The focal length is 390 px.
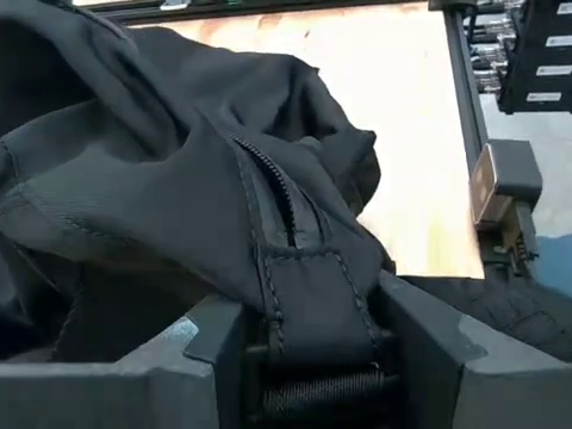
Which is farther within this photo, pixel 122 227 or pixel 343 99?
pixel 343 99

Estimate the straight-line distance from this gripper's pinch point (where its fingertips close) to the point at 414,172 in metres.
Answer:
0.244

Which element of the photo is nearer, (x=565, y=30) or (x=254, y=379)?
(x=254, y=379)

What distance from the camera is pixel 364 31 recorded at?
1.741ft

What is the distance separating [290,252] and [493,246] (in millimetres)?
223

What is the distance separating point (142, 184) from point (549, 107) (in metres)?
0.750

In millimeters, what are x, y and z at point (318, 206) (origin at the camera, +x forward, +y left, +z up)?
(100, -8, 2)

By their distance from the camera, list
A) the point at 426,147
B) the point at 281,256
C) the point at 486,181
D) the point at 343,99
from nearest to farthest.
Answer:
1. the point at 281,256
2. the point at 486,181
3. the point at 426,147
4. the point at 343,99

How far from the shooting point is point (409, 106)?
1.279 ft

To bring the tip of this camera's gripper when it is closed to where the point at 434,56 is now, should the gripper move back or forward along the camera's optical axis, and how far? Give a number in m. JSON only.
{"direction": "forward", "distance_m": 0.346}

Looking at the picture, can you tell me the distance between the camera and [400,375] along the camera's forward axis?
0.081 m

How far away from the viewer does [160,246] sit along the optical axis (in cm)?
9.5

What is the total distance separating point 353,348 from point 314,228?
3.0 cm

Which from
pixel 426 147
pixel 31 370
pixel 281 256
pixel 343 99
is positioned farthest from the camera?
pixel 343 99

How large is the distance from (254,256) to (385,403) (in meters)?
0.042

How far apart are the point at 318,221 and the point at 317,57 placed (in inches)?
17.66

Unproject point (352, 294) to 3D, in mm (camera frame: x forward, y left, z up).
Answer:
(86, -15, -18)

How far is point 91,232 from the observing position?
9.8 cm

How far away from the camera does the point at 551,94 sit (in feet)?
2.087

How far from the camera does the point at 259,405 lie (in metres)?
0.078

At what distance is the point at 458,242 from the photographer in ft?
0.891

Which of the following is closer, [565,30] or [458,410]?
[458,410]

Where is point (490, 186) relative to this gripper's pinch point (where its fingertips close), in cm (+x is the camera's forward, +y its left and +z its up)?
(13.9, -12.3, 3.8)

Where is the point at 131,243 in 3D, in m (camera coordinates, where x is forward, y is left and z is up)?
(0.098, 0.040, -0.007)

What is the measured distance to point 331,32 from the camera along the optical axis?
54.3 cm

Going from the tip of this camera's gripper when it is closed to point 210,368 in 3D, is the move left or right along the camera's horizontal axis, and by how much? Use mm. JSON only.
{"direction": "left", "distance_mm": 19}
